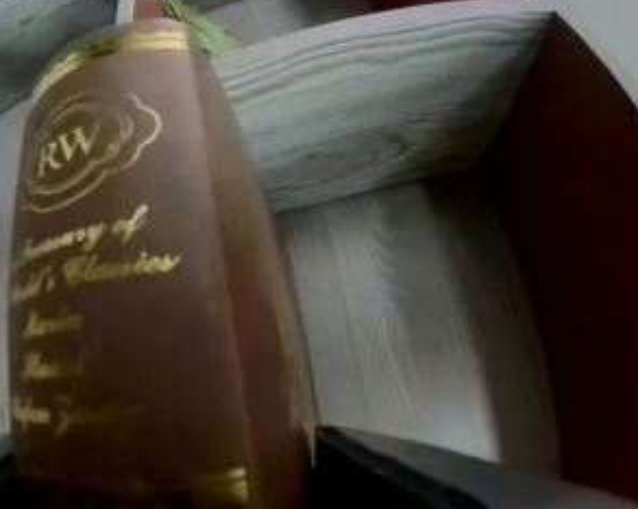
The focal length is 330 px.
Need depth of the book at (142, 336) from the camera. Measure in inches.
Looks like 2.5 in.
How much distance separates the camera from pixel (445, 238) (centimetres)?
Maybe 24.2 cm.
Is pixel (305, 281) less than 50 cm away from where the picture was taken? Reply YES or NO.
YES.
